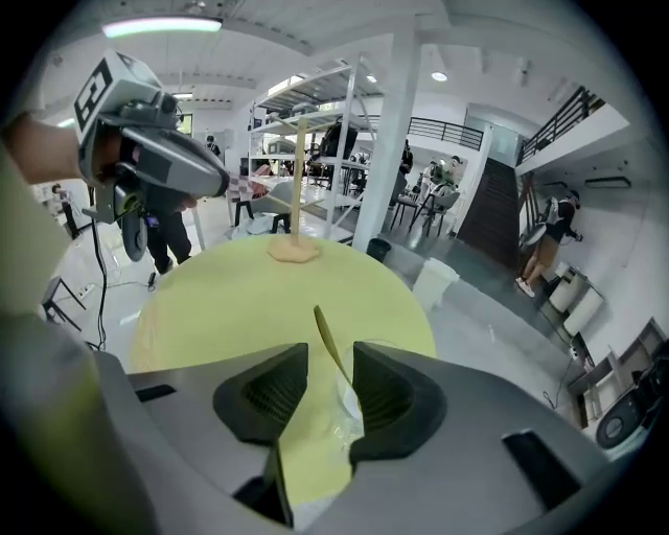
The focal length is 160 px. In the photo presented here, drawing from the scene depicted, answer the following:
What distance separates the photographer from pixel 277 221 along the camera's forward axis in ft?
3.167

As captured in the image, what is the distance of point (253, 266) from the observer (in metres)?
0.368

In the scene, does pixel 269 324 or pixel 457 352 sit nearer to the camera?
pixel 269 324

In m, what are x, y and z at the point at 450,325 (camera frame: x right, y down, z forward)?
(1.083, 0.576, 1.227)

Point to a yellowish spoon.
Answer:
[330, 348]

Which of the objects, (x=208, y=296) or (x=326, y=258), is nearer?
(x=208, y=296)

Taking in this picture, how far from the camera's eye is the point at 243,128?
3329 millimetres

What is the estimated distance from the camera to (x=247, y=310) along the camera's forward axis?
0.265m

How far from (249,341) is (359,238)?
174.4 cm

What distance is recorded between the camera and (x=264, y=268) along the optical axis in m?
0.372

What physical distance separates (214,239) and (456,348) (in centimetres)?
292.3

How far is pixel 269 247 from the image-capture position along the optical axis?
0.447 meters

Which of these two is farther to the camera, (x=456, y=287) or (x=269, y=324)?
(x=456, y=287)

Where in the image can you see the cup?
(346, 395)

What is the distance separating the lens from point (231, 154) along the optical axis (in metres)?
3.534

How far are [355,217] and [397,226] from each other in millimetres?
724

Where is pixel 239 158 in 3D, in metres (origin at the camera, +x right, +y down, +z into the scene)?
(-2.782, -3.130, 3.766)

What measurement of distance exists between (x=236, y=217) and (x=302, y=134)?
1.125m

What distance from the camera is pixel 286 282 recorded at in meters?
0.342
